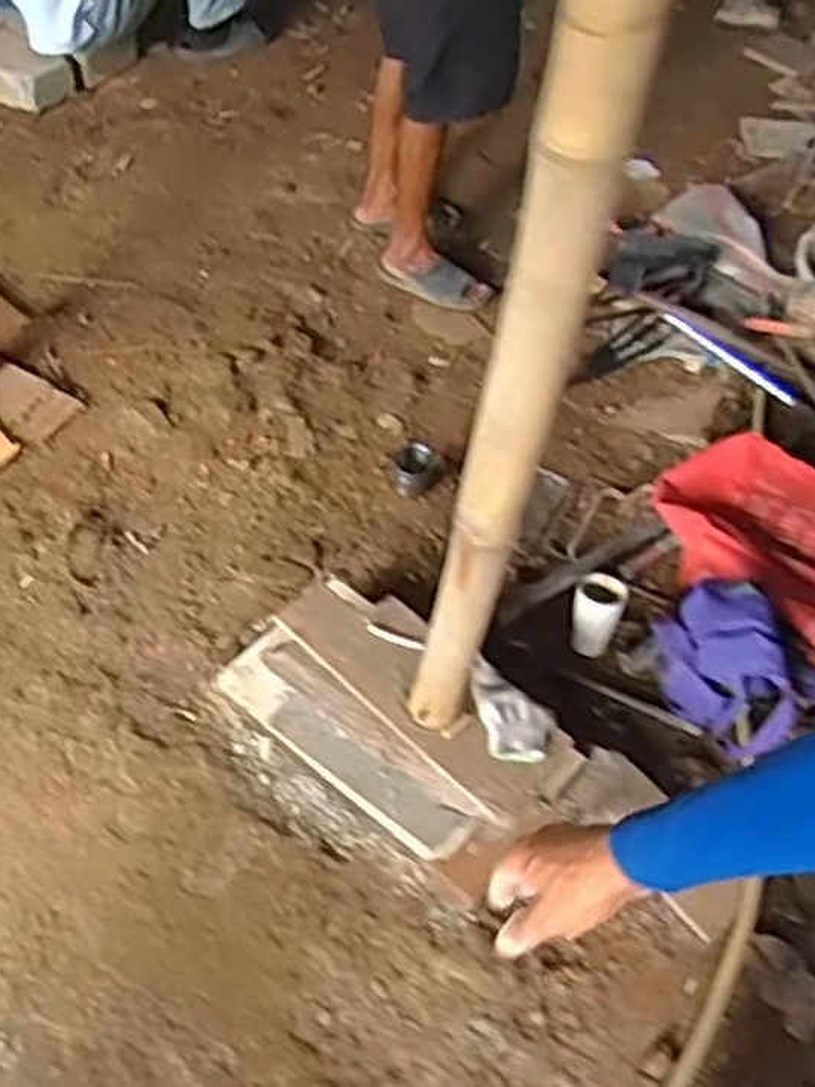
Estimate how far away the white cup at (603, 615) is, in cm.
162.8
